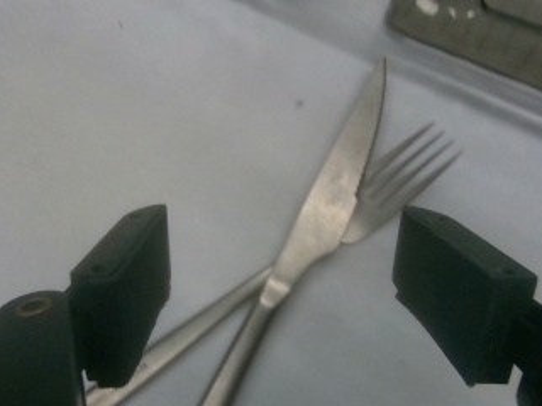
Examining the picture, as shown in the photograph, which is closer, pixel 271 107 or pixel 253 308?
pixel 253 308

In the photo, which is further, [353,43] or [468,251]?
[353,43]

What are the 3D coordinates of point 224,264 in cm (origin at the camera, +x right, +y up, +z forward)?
(-2.1, -2.8, 16.4)

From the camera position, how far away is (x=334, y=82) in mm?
187

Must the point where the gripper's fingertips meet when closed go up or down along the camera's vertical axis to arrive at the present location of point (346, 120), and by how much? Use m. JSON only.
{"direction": "up", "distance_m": 0.047}

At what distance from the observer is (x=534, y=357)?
0.220 ft

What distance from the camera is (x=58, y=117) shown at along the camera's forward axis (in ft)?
0.610

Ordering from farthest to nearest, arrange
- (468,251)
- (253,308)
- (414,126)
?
1. (414,126)
2. (253,308)
3. (468,251)

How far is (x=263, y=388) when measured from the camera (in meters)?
0.151

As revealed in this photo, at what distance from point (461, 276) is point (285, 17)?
169 millimetres

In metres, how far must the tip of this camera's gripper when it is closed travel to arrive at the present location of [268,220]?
0.057

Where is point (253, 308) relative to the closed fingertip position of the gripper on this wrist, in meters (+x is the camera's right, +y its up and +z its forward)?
(-0.010, -0.039, 0.045)

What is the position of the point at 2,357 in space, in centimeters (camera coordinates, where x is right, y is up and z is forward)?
(-3.9, -2.2, 5.0)

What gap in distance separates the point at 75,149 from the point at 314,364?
0.153 meters

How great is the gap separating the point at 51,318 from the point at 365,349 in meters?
0.128

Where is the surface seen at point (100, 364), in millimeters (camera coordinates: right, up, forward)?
(-32, -30, 67)

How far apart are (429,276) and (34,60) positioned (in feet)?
0.727

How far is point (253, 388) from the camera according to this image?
5.94 inches

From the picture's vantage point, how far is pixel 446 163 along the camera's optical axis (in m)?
0.174

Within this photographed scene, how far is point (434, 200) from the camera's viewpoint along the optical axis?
0.556 feet

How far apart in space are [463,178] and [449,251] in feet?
0.346

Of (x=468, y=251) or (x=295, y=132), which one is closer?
(x=468, y=251)

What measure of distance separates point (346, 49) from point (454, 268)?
0.145 meters

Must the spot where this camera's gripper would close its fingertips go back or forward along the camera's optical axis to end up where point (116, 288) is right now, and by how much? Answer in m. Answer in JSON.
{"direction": "back", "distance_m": 0.048}

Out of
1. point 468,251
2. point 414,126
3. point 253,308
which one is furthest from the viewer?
point 414,126

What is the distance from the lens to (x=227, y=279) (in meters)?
0.163

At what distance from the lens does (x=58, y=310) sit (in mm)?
61
